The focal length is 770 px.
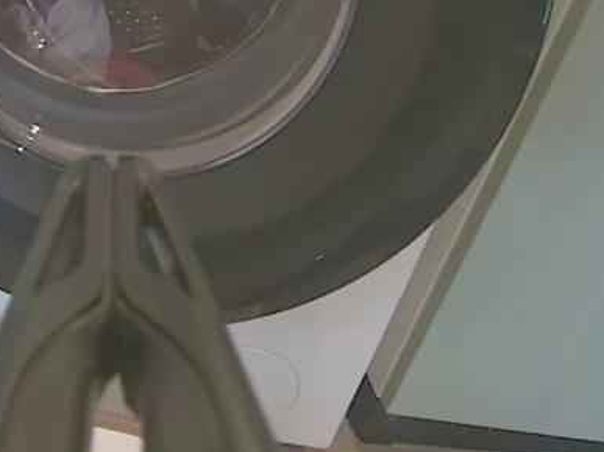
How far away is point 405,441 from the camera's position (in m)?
0.89

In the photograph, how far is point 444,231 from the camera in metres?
0.71

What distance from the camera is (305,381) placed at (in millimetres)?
768

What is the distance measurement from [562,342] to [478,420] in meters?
0.12

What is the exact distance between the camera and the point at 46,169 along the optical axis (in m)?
0.56

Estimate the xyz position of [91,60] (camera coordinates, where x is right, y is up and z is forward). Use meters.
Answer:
(-0.159, 0.125, 0.561)

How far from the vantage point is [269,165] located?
0.55m

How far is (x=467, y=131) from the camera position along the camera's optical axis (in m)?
0.46

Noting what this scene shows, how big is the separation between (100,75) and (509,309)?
42.6 centimetres

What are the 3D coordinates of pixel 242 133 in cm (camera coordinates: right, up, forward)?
(-4.4, 6.8, 57.0)

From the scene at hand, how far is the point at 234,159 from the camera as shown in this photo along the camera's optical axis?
1.835ft

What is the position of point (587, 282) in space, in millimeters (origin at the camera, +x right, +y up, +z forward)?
(245, -46, 759)

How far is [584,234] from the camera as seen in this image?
0.72 m

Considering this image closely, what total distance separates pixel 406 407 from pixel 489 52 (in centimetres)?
45.7

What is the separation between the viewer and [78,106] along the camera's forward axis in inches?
22.91
